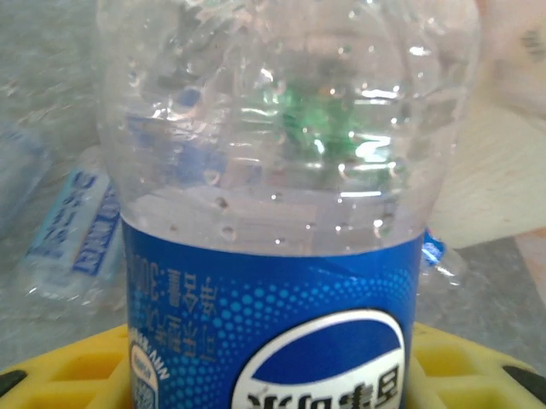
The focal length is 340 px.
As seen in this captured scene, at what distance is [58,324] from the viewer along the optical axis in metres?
0.245

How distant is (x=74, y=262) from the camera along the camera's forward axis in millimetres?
216

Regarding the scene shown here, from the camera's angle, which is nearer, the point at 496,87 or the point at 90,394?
the point at 90,394

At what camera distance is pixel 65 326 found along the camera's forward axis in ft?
0.809

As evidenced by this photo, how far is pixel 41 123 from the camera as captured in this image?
0.987ft

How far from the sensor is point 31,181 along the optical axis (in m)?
0.245

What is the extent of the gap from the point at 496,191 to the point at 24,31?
54.5 centimetres

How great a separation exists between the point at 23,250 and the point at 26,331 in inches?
2.37

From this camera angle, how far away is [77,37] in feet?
1.172

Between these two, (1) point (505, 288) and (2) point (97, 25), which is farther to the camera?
(1) point (505, 288)

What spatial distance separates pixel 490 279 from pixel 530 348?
112mm

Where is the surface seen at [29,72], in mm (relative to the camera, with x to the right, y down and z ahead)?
(-227, -127, 316)

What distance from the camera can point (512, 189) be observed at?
389mm

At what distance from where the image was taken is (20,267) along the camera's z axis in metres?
0.208

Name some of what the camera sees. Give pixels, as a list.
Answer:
- label (256, 308)
- clear blue-labelled bottle (273, 212)

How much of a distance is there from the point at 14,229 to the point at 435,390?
302 millimetres

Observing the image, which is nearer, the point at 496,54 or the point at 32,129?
the point at 32,129

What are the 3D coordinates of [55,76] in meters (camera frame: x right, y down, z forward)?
(-0.210, -0.127, 0.326)
